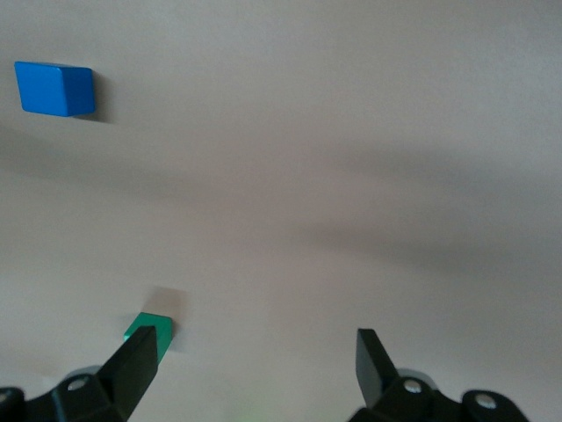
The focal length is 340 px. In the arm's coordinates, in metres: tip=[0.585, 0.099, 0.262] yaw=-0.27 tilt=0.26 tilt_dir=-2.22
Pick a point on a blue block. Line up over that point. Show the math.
Blue block: pixel (57, 90)
Spot straight below the gripper: (293, 183)
Offset right in the image ≈ -0.239 m
Offset up in the image ≈ 0.111 m
Image right, in the arm's axes = (cos(yaw), sin(yaw)) = (cos(-0.27), sin(-0.27)) = (0.964, -0.267)
Image up, in the arm's axes = (-sin(yaw), cos(yaw)) = (0.267, 0.964)
Move = offset right · image right + offset up · image up = -0.239 · (0.964, -0.267) + 0.111 · (0.267, 0.964) = (-0.201, 0.171) m
New position = tip + move = (0.585, 0.099) + (-0.201, 0.171) = (0.384, 0.270) m
Length of the move = √((-0.201)² + 0.171²) = 0.264 m
Lined up before the move (within 0.02 m)? 0.264 ≥ 0.02, so no
